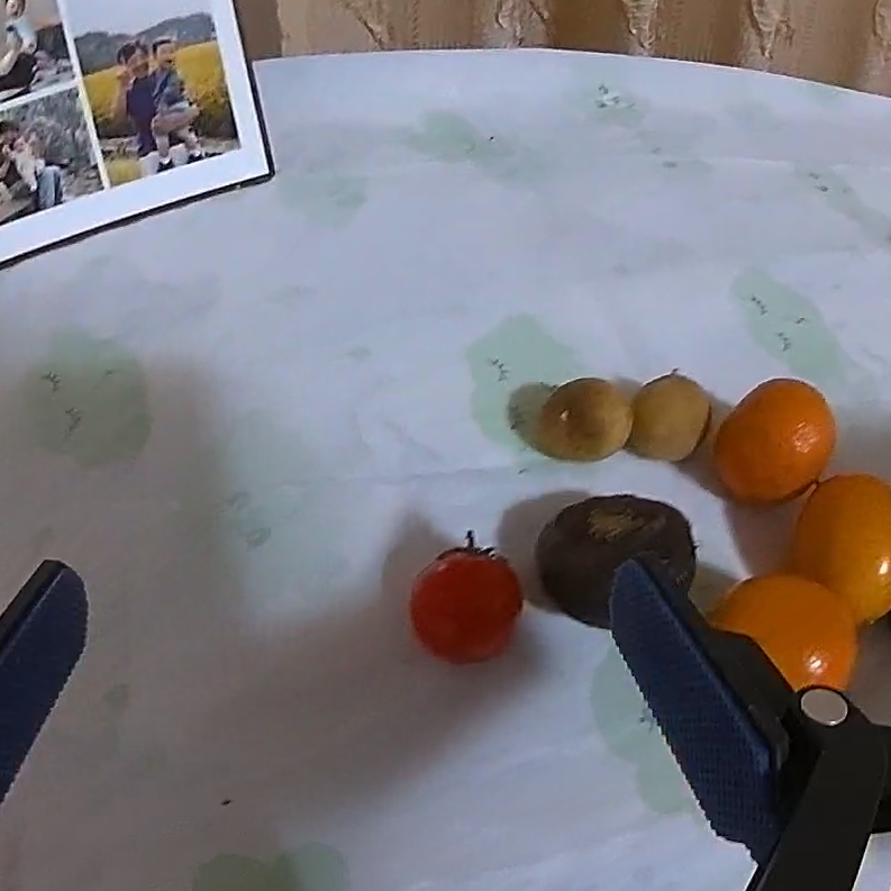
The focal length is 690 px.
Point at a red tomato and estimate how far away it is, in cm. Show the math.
Location: (464, 600)
Opposite edges: (425, 648), (508, 565)
Apparent span = sqrt((508 - 425)^2 + (648 - 565)^2) = 117 px
Actual span ≈ 2.7 cm
Distance = focal length * actual span / apparent span = 690 * 2.7 / 117 = 15.9 cm
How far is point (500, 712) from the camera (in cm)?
14.7
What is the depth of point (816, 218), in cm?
30.1
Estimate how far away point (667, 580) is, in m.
0.10
